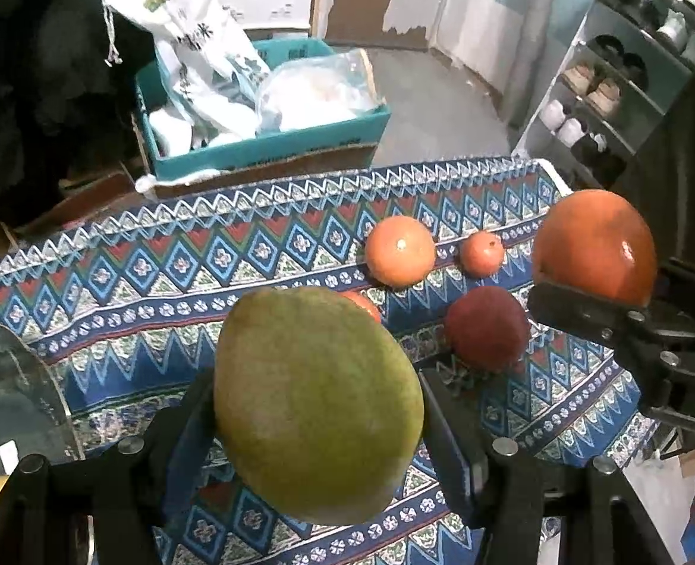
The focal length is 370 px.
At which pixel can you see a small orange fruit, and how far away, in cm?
(482, 253), 34.1 cm

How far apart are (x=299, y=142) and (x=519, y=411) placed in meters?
0.41

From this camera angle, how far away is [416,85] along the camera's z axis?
1332 mm

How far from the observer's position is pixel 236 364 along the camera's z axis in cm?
8.4

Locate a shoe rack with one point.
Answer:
[634,74]

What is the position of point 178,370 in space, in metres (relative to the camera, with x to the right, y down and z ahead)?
(-0.120, 0.064, 0.236)

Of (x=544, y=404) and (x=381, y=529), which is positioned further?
(x=544, y=404)

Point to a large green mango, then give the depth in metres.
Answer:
(318, 404), 0.079 metres

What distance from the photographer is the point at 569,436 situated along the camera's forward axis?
0.28 meters

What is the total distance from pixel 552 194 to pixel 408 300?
0.975 feet

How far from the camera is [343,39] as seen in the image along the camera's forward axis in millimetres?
1416

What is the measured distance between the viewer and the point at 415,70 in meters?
1.42

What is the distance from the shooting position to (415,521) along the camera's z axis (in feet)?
0.73

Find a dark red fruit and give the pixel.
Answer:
(488, 327)

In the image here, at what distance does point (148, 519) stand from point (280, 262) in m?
0.27

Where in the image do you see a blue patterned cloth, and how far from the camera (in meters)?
[200,270], 0.286 meters

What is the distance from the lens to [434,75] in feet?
4.71

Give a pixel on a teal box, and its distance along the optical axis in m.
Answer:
(271, 154), 0.451 m

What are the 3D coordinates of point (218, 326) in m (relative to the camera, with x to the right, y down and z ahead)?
(-0.100, 0.034, 0.270)

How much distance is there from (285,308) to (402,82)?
149.4 centimetres

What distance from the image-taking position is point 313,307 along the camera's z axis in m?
0.09

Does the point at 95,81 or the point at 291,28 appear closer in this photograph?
the point at 95,81

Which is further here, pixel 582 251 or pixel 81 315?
pixel 81 315
